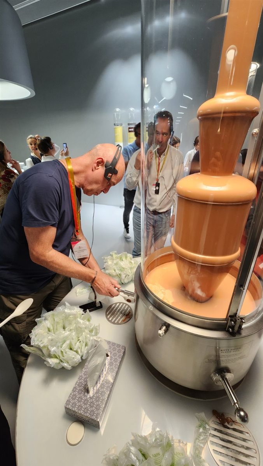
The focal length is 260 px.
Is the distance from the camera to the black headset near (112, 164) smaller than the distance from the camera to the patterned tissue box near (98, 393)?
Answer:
No
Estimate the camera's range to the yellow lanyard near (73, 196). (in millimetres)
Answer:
1098 millimetres
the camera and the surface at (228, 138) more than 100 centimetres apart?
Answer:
No
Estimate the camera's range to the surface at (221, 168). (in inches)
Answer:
24.5 inches
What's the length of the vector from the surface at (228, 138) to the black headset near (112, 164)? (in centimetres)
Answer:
59.8 centimetres
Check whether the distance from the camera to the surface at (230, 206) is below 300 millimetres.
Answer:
No
